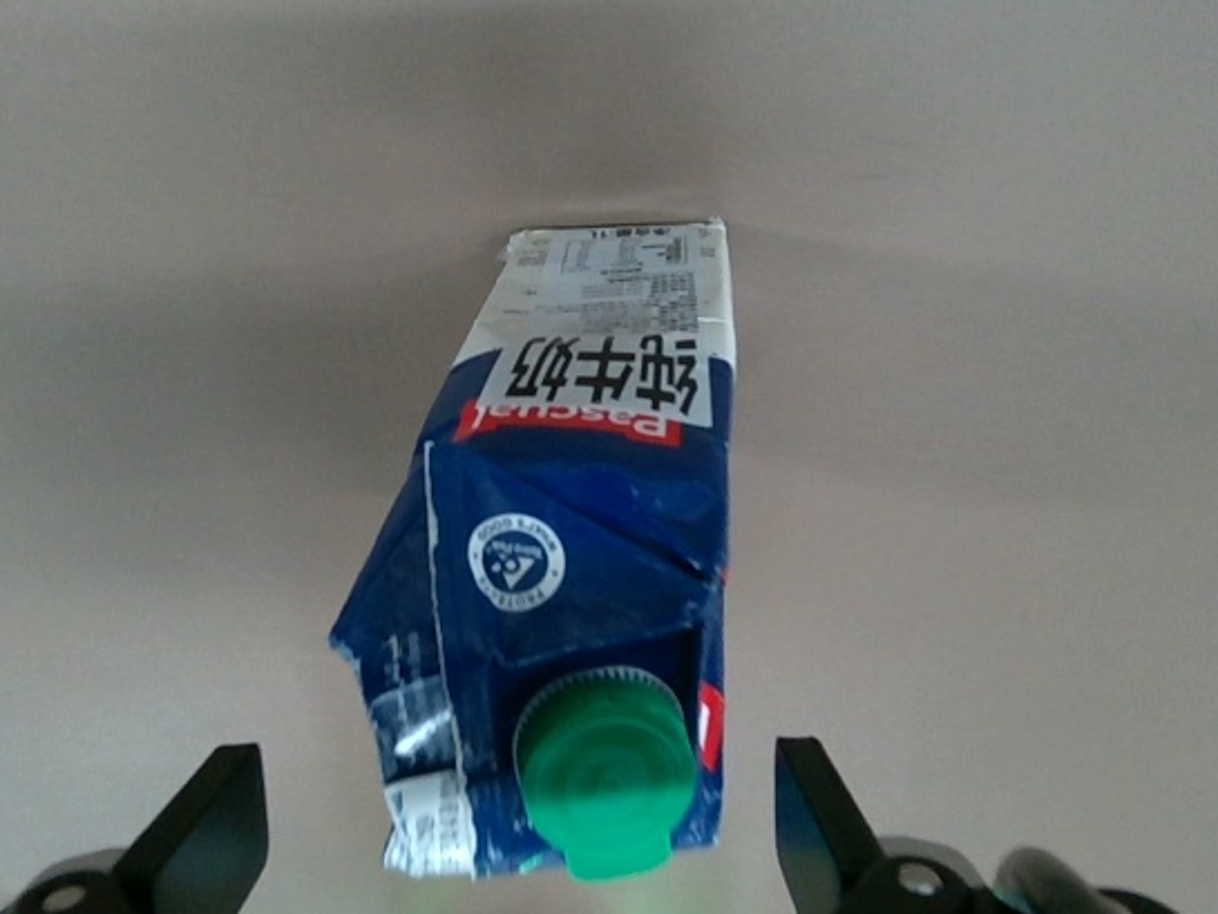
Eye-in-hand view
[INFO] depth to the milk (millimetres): 145
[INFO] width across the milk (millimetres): 61
